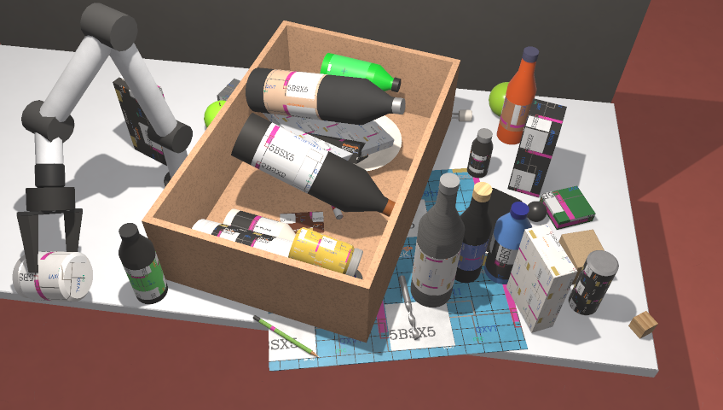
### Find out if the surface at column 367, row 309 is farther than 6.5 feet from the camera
No.

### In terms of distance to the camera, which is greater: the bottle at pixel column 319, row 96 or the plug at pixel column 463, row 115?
The plug is the farther one.

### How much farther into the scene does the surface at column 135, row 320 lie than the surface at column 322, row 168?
The surface at column 135, row 320 is farther by 2.5 feet.

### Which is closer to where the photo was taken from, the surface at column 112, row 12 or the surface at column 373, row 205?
The surface at column 112, row 12, by the look of it.

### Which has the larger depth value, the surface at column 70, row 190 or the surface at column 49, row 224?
The surface at column 49, row 224, I'd say.

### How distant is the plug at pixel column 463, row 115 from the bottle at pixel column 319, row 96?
It comes to 1.3 feet.

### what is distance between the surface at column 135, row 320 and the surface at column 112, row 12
That's roughly 3.9 feet.

